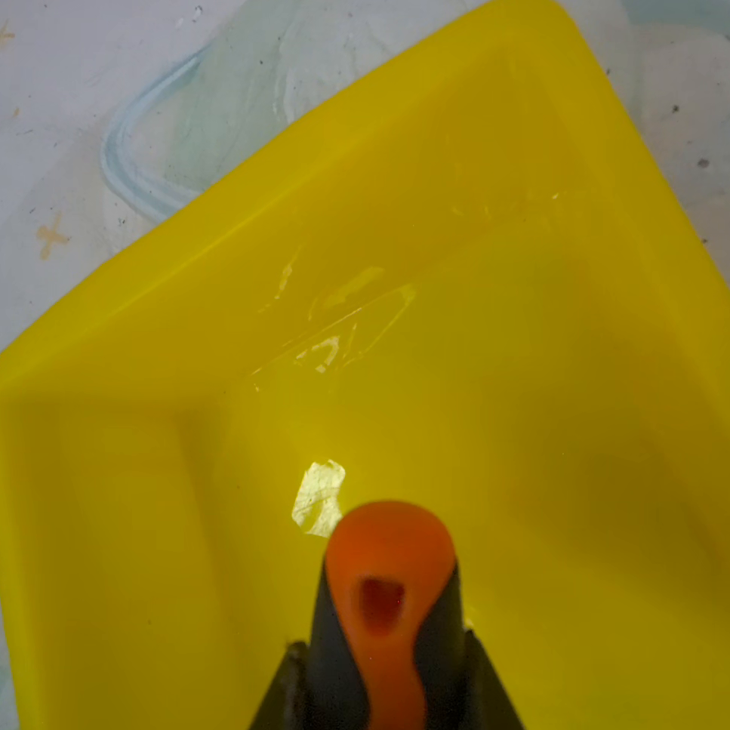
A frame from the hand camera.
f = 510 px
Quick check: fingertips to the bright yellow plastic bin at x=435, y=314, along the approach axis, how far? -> around 98 mm
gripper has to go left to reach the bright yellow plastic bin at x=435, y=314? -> no
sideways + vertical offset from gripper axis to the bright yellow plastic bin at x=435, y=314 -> 19 mm to the right; 25 mm up
